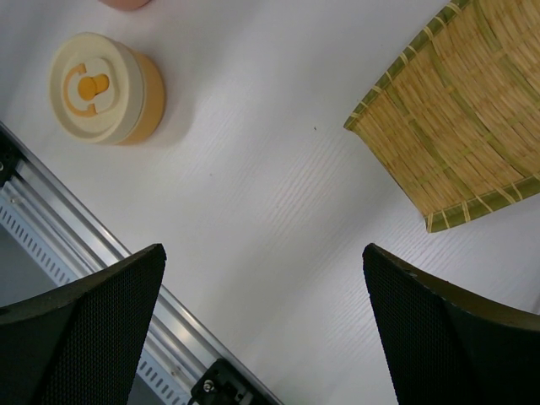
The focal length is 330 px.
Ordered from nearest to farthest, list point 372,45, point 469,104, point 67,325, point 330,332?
1. point 67,325
2. point 469,104
3. point 372,45
4. point 330,332

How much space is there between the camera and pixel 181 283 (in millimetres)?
415

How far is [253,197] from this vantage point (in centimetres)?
37.1

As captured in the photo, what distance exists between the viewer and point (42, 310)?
75 mm

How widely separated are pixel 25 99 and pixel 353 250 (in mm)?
498

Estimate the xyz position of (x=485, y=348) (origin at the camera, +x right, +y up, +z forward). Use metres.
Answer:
(0.044, -0.029, 0.066)

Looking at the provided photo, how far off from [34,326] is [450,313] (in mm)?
93

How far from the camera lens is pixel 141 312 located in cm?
12.2

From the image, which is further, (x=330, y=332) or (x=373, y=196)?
(x=330, y=332)

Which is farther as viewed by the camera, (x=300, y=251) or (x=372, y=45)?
(x=300, y=251)

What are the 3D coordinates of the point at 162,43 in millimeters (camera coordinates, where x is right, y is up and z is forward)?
(-127, 192, 389)

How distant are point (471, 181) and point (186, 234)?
12.10 inches

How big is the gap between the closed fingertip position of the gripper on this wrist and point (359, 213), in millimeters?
209

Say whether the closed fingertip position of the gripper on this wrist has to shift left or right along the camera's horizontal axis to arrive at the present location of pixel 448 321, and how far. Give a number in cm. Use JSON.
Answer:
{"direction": "right", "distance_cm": 4.7}

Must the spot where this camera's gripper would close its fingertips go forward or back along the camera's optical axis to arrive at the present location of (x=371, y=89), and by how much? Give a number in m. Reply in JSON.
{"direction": "forward", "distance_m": 0.139}

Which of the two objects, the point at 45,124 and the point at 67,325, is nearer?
the point at 67,325

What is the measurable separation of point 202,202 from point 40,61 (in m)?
0.314

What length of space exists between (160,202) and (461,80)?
345 mm

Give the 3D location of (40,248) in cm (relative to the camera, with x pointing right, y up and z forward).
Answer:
(-34.2, -6.4, 48.9)

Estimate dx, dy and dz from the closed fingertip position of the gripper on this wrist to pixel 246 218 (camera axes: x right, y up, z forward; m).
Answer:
(-0.022, 0.005, 0.228)

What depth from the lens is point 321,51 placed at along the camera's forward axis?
331 millimetres

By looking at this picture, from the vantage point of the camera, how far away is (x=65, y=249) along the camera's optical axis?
47.4 cm

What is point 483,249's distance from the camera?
302mm

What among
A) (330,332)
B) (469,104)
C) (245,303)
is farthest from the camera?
(245,303)

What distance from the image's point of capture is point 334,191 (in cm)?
34.1

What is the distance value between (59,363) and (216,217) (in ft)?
1.035

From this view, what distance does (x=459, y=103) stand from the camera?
0.938 feet
